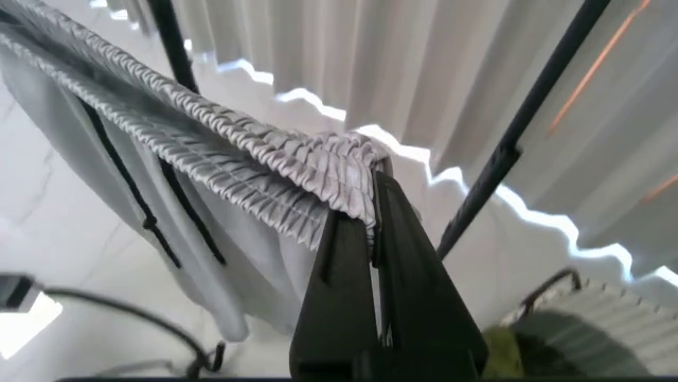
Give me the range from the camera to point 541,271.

119.3 centimeters

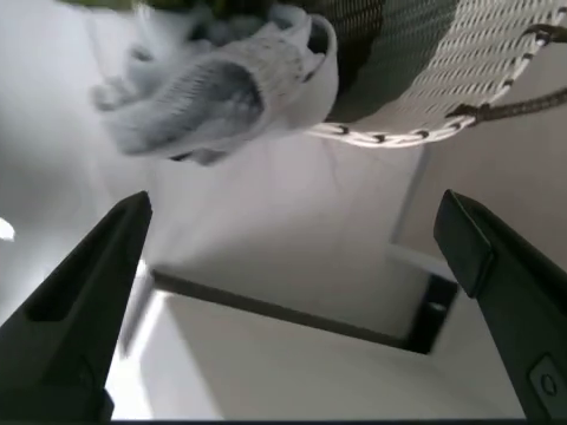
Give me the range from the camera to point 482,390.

87.4 centimeters

